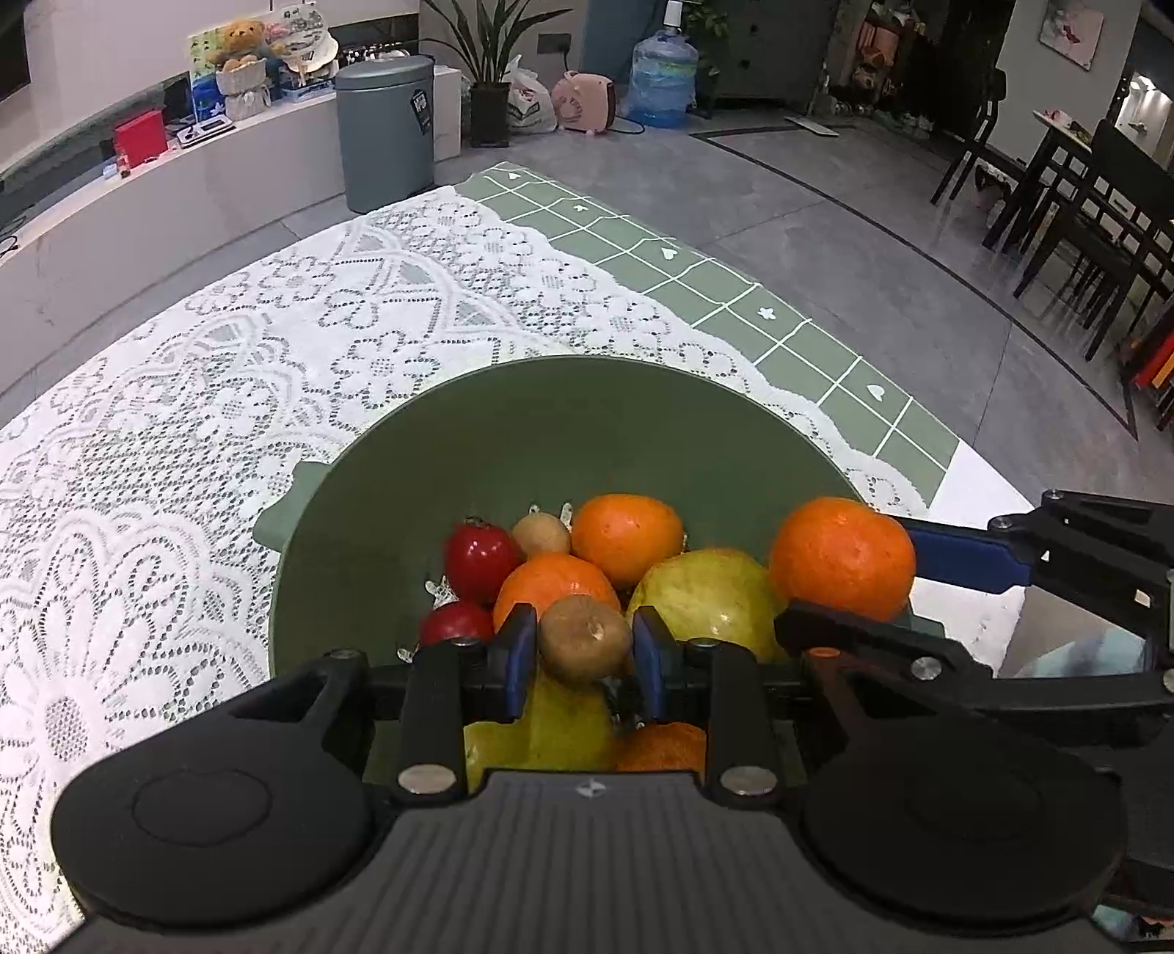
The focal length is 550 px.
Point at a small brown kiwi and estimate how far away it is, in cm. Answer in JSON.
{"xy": [585, 637], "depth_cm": 14.5}
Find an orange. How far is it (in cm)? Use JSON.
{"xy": [837, 555], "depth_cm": 13.2}
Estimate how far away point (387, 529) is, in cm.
19.1
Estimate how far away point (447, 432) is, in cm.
19.8
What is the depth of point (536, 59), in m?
1.65
